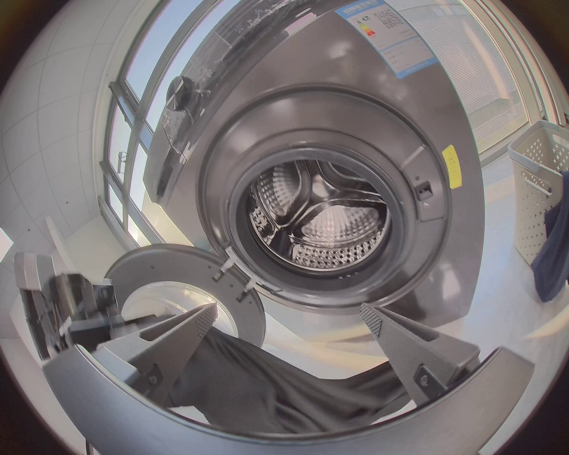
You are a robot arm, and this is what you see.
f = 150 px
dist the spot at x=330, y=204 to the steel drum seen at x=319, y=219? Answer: It comes to 72 mm.
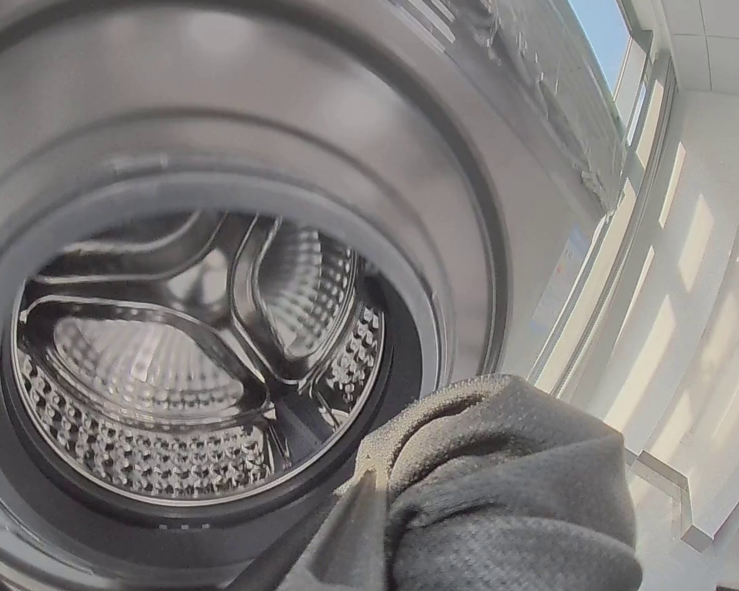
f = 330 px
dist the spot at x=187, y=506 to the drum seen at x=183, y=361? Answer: It comes to 225 mm.
